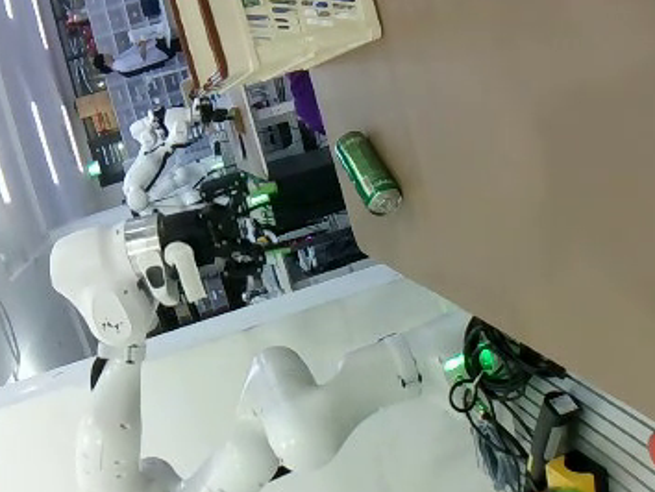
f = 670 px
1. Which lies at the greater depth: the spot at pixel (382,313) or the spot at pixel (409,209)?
the spot at pixel (382,313)
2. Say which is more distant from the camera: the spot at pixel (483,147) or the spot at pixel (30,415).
the spot at pixel (30,415)
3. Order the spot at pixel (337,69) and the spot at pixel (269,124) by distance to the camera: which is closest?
the spot at pixel (337,69)
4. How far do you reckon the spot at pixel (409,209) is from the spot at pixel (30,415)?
1.40 metres
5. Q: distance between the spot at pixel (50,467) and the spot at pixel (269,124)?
1.87 metres
